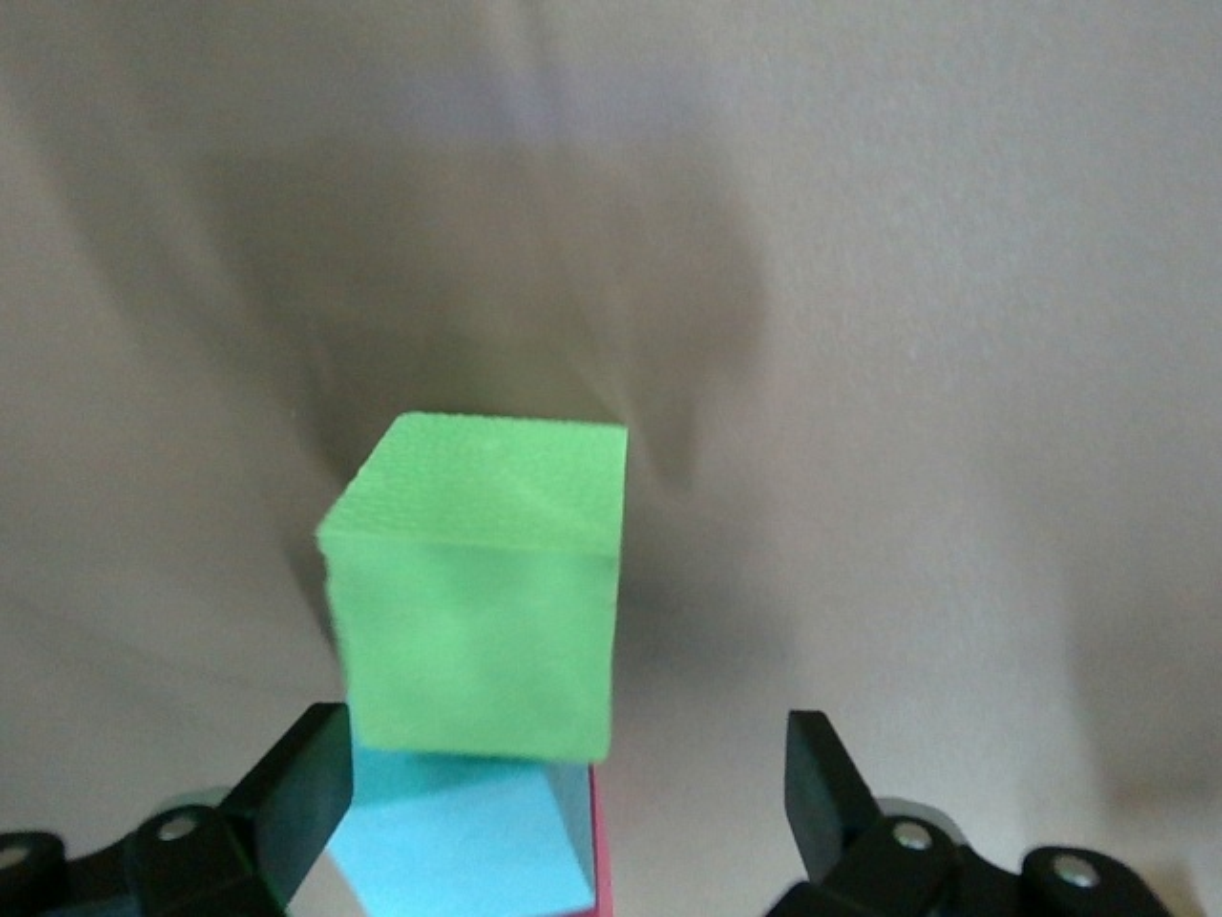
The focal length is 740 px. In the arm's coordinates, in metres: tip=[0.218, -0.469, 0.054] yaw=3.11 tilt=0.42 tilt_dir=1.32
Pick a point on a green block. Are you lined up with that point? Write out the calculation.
Green block: pixel (480, 595)
Spot straight below the gripper: (573, 733)
Offset right in the image ≈ -0.016 m
Offset up in the image ≈ 0.039 m
Image right, in the arm's axes = (cos(yaw), sin(yaw)) = (cos(3.11), sin(3.11)) = (-1.000, 0.032)
Image up, in the arm's axes = (-sin(yaw), cos(yaw)) = (-0.032, -1.000)
Move = offset right × image right + offset up × image up = -0.016 × (-1.000, 0.032) + 0.039 × (-0.032, -1.000) = (0.015, -0.040) m
Target = tip + move = (0.218, -0.469) + (0.015, -0.040) = (0.233, -0.509) m
Distance to move = √(0.015² + (-0.040)²) = 0.043 m
Lined up (within 0.02 m)? 0.043 ≥ 0.02, so no
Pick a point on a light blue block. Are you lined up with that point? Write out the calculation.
Light blue block: pixel (459, 841)
Spot straight below the gripper: (573, 733)
Offset right in the image ≈ -0.031 m
Offset up in the image ≈ -0.041 m
Image right, in the arm's axes = (cos(yaw), sin(yaw)) = (cos(3.11), sin(3.11)) = (-1.000, 0.032)
Image up, in the arm's axes = (-sin(yaw), cos(yaw)) = (-0.032, -1.000)
Move = offset right × image right + offset up × image up = -0.031 × (-1.000, 0.032) + (-0.041) × (-0.032, -1.000) = (0.032, 0.040) m
Target = tip + move = (0.218, -0.469) + (0.032, 0.040) = (0.250, -0.429) m
Distance to move = √(0.032² + 0.040²) = 0.051 m
Lined up (within 0.02 m)? 0.051 ≥ 0.02, so no
